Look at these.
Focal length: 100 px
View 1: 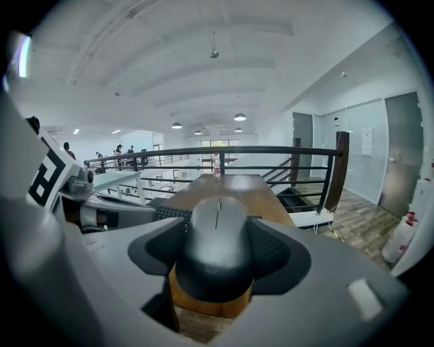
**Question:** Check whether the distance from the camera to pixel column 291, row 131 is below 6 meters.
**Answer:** yes

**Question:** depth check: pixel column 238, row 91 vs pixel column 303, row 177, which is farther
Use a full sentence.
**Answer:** Out of pixel column 238, row 91 and pixel column 303, row 177, the one further from the camera is pixel column 238, row 91.

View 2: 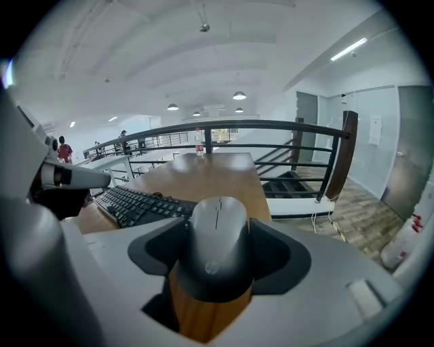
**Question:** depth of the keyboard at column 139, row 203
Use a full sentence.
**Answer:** The camera is separated from the keyboard at column 139, row 203 by 0.23 meters.

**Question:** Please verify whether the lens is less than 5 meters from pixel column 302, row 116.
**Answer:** yes

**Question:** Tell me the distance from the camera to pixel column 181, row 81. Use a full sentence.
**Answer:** The z-distance from the camera to pixel column 181, row 81 is 3.71 meters.

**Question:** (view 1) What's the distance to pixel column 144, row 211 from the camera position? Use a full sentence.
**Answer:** The distance between the lens and pixel column 144, row 211 is 0.12 meters.

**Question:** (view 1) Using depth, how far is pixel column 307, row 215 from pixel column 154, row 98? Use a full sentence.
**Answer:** The segment joining pixel column 307, row 215 and pixel column 154, row 98 has a length of 6.43 meters.

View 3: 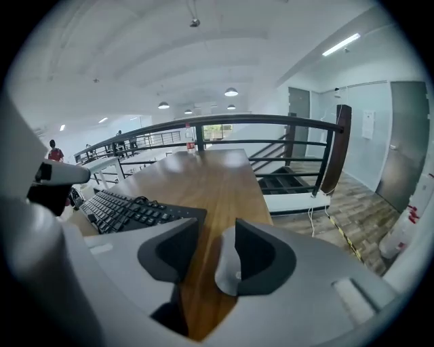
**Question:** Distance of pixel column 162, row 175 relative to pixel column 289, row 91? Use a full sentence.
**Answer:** The 3D distance between pixel column 289, row 91 and pixel column 162, row 175 comes to 4.28 meters.

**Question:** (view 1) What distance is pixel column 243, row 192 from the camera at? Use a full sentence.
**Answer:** The distance from the camera to pixel column 243, row 192 is 0.62 meters.

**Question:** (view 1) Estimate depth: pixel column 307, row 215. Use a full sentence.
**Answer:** The camera sees pixel column 307, row 215 at a depth of 1.14 meters.

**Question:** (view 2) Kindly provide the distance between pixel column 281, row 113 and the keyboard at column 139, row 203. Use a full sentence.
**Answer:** The straight-line distance between pixel column 281, row 113 and the keyboard at column 139, row 203 is 4.25 meters.

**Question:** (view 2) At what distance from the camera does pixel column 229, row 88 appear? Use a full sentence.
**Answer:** From the lens, pixel column 229, row 88 is about 4.57 meters away.

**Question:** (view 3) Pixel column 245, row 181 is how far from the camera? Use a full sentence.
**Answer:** The camera is separated from pixel column 245, row 181 by 0.34 meters.

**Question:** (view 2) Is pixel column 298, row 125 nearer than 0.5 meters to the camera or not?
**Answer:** no

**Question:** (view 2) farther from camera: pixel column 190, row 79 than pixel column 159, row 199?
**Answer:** yes

